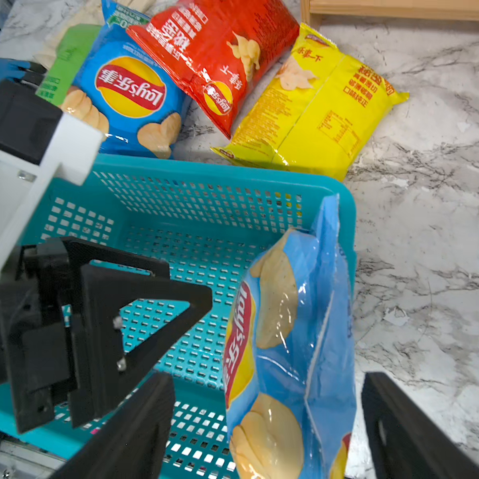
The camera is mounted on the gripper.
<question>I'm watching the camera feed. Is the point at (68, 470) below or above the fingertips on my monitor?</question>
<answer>The point at (68, 470) appears below the fingertips in the image.</answer>
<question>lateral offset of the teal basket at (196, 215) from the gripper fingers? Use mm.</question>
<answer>To line the gripper up with the teal basket at (196, 215), it needs to move 86 mm to the left.</answer>
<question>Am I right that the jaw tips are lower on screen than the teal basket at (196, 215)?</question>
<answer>Yes.</answer>
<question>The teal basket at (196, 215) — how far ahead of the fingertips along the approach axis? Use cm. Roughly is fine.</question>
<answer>Along the gripper's pointing direction, the teal basket at (196, 215) lies ahead of the fingertips by 26 cm.</answer>
